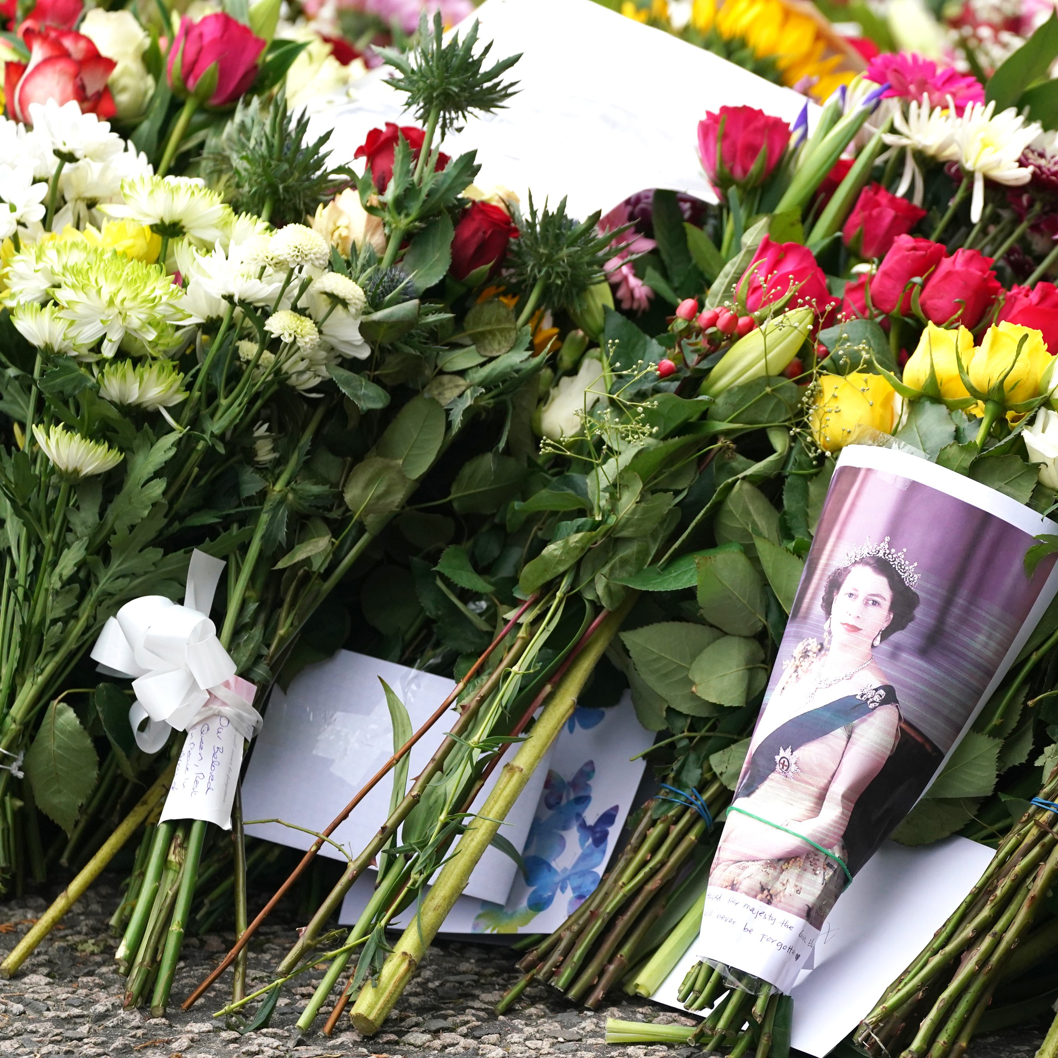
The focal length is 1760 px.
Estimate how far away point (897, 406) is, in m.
0.924
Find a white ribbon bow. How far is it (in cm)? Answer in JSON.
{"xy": [175, 660], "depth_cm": 90.4}
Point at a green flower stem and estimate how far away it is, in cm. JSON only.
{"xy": [481, 833], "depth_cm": 90.9}
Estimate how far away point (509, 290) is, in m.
1.020
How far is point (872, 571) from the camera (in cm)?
85.6
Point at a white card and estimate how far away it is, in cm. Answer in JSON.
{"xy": [556, 828], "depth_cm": 98.7}
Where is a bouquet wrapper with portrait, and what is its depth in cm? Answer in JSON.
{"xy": [868, 692], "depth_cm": 84.6}
